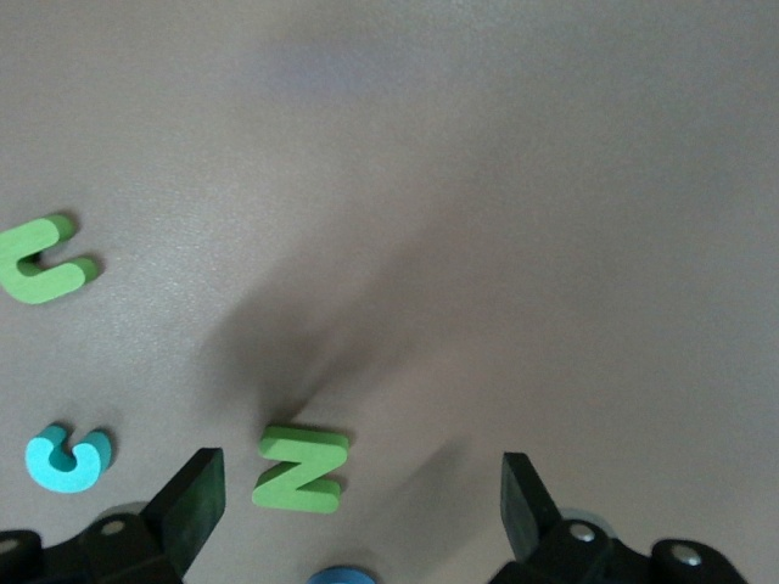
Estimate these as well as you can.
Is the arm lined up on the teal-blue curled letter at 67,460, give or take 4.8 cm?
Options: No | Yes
No
